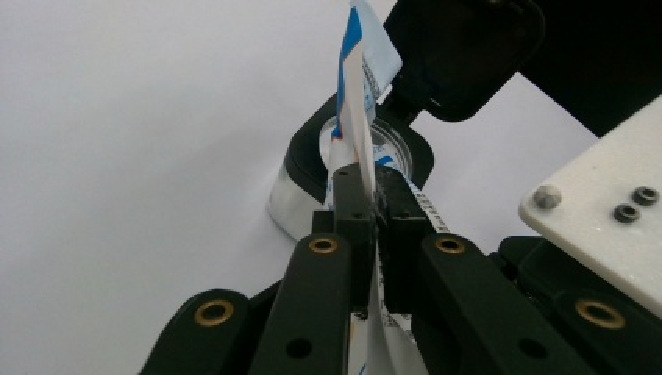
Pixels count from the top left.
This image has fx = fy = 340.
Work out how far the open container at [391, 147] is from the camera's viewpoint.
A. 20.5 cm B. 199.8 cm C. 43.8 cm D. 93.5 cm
A
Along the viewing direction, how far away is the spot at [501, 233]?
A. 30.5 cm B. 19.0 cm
A
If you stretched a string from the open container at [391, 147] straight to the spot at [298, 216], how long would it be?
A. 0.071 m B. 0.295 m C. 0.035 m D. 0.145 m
A
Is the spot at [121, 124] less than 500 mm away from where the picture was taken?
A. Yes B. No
A
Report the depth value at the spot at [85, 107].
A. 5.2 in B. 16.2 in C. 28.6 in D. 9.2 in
D
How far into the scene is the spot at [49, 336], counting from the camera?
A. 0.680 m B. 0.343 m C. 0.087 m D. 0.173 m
D
